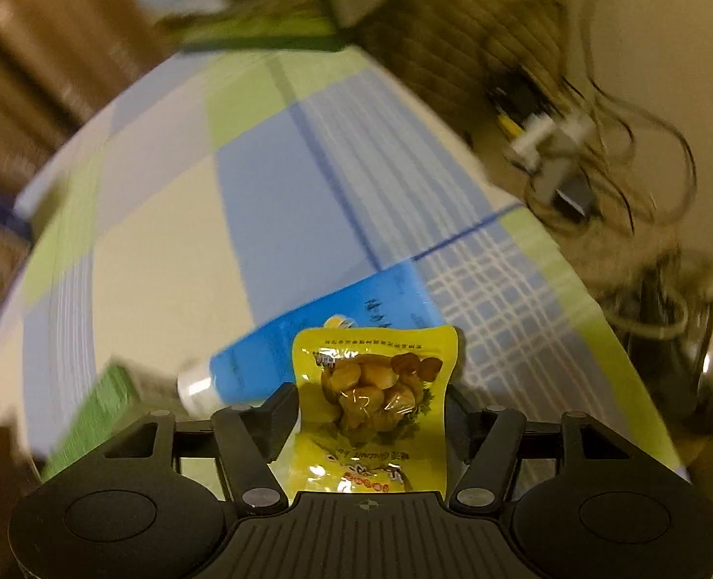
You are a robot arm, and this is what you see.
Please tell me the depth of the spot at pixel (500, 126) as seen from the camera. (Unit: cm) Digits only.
54.0
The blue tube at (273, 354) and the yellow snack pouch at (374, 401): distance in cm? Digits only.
6.6
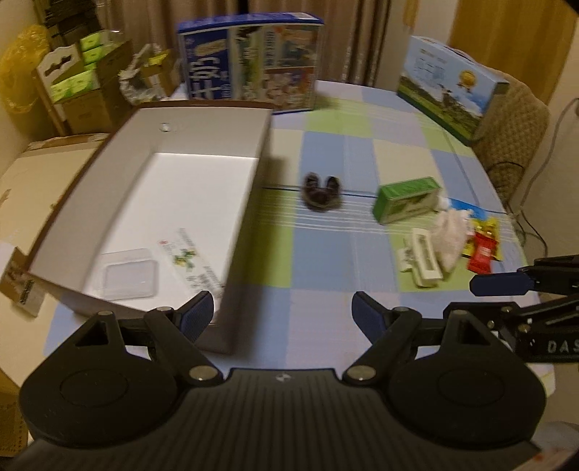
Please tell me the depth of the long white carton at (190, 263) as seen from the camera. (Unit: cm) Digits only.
30.0
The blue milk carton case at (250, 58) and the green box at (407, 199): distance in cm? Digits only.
36.5
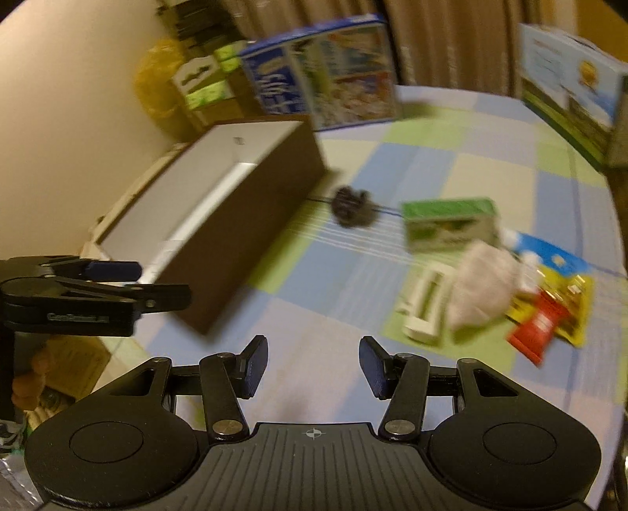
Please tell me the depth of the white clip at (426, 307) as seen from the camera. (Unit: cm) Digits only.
26.6
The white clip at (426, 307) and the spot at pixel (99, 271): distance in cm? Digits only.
30.4
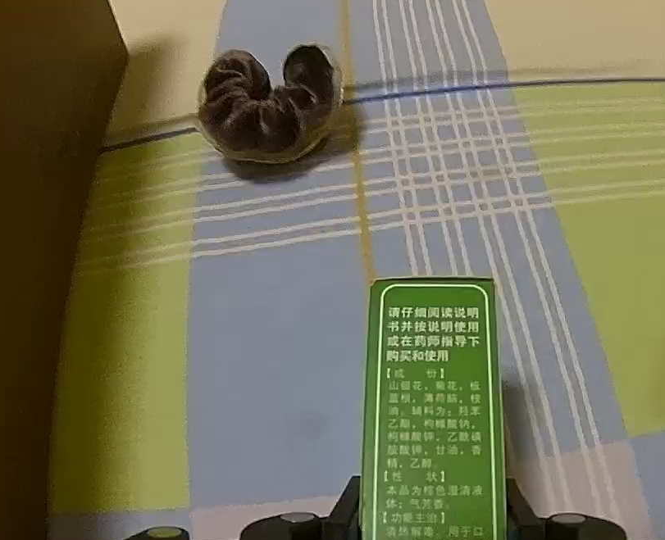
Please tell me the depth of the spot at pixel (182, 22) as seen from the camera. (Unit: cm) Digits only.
31.3
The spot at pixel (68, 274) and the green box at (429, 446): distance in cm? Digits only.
17.6
